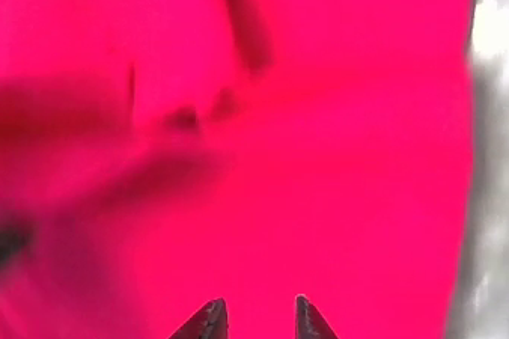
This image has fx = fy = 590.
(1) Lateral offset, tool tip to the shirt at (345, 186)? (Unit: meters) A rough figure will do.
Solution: 0.03 meters to the right
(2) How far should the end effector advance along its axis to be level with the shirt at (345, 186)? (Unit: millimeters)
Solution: about 85 millimeters
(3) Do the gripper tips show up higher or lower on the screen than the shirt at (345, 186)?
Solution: lower
